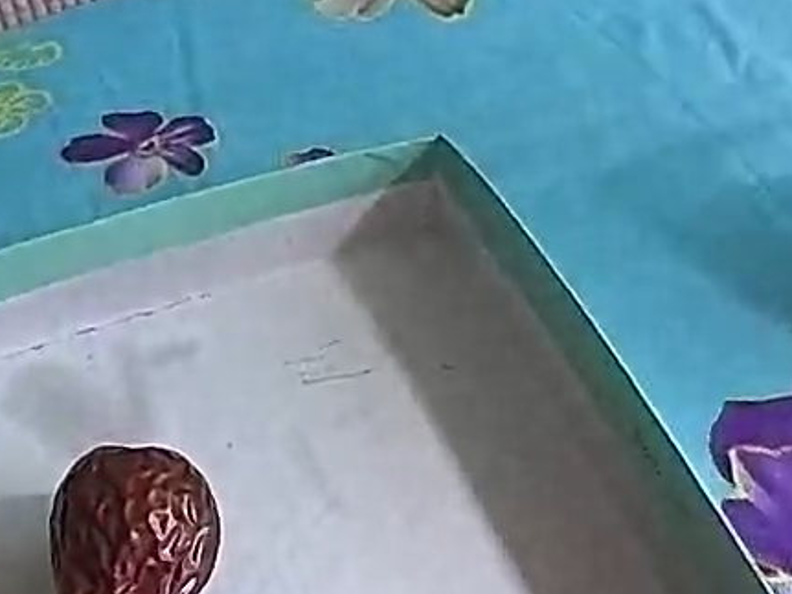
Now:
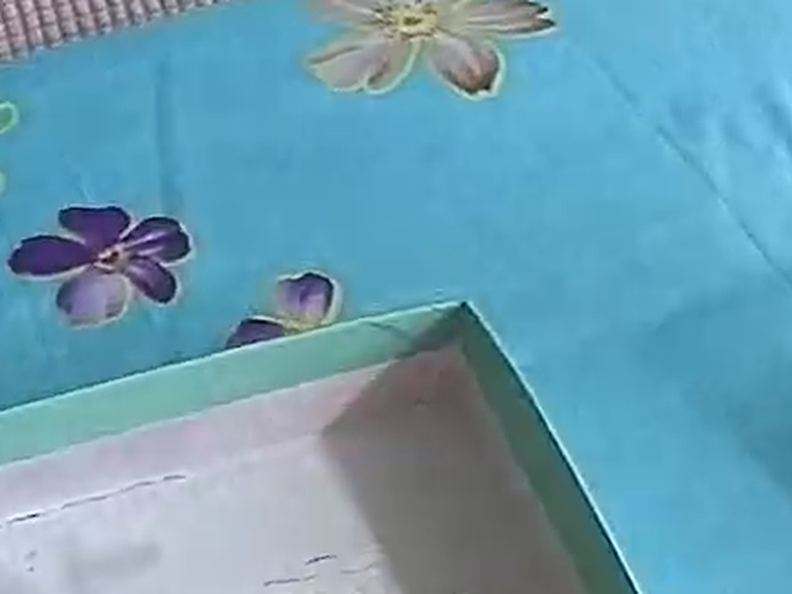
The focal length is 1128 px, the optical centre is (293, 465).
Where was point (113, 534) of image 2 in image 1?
[158, 337]
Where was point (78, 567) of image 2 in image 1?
[130, 361]
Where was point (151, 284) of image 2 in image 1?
[183, 162]
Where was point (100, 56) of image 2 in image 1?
[128, 5]
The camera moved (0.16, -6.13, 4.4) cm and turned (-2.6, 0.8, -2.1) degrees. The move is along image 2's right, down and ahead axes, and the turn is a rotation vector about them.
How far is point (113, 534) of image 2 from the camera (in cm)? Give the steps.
Same point in image 1: (158, 337)
Lens distortion: small
With the camera's turn undone = (158, 337) rotated by (2.6, -0.8, 2.1) degrees = (147, 279)
Shift in y = 279 − 534 = -255 px
Pixels from centre = 279 − 465 = -186 px
Depth = (focal length × move down − pixels from centre × move ahead) ÷ shift = (1128 × (-6.13) − (-186) × 4.4) ÷ (-255) = (-6914.64 − (-818.4)) ÷ (-255) = -6096.24 ÷ (-255) = 23.9 cm
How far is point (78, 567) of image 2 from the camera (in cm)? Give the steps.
Same point in image 1: (130, 361)
Lens distortion: small
With the camera's turn undone = (130, 361) rotated by (2.6, -0.8, 2.1) degrees = (118, 303)
Shift in y = 303 − 567 = -264 px
Pixels from centre = 303 − 465 = -162 px
Depth = (focal length × move down − pixels from centre × move ahead) ÷ shift = (1128 × (-6.13) − (-162) × 4.4) ÷ (-264) = (-6914.64 − (-712.8)) ÷ (-264) = -6201.84 ÷ (-264) = 23.5 cm
